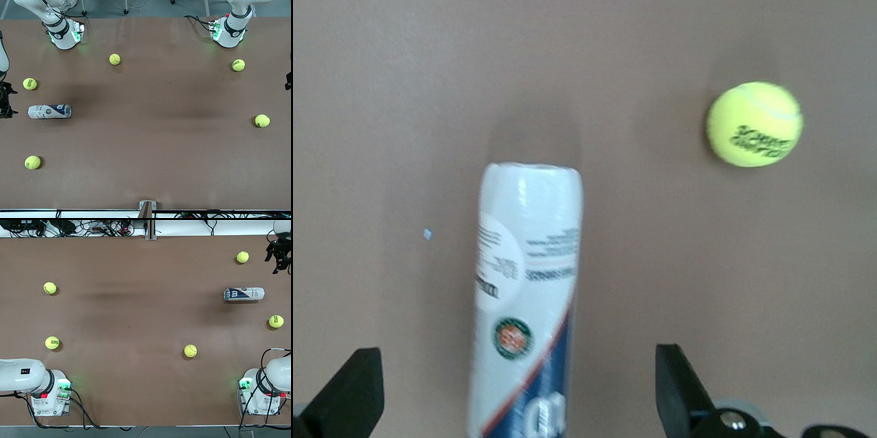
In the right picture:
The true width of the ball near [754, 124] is 7.2 centimeters.
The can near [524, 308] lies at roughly 31.7 centimeters from the camera.
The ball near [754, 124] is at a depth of 34.9 centimeters.
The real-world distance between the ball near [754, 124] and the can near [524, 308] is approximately 21.7 centimeters.
